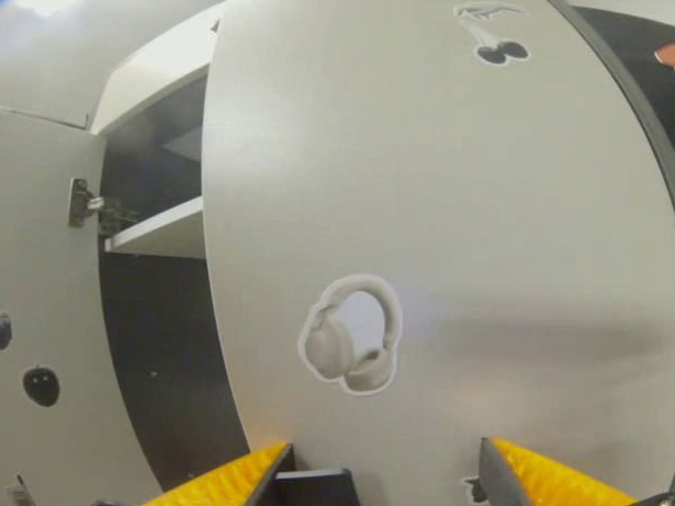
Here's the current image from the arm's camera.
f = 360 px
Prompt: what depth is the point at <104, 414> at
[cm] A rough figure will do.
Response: ~27 cm

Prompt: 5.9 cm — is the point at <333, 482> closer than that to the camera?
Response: no

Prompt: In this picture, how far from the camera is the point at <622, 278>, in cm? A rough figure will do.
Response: ~13 cm

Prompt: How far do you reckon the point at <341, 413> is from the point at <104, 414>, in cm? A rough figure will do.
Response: ~29 cm

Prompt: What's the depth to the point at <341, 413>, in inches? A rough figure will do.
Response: ~6 in

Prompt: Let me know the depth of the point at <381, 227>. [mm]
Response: ~166 mm

